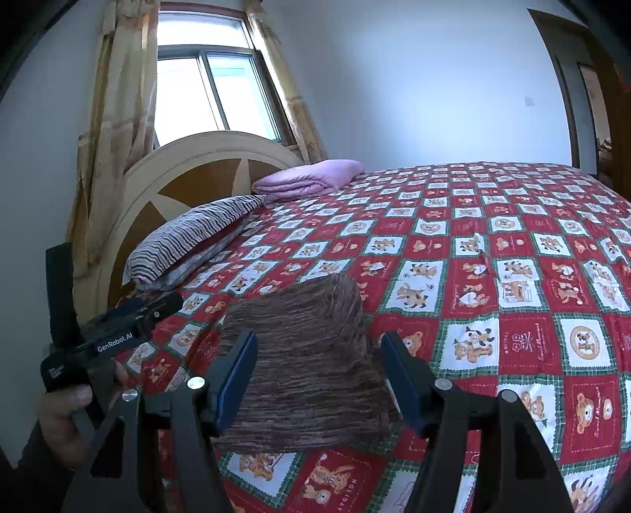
Note to self: check how much farther pixel column 451, row 152 is from the camera than pixel column 335, row 414.
Answer: Just about 1523 mm.
Can you tell how far pixel column 320, row 115 is from the camera?
Answer: The depth is 2054 mm.
Range to pixel column 126, row 320?
Answer: It's about 143 mm away.
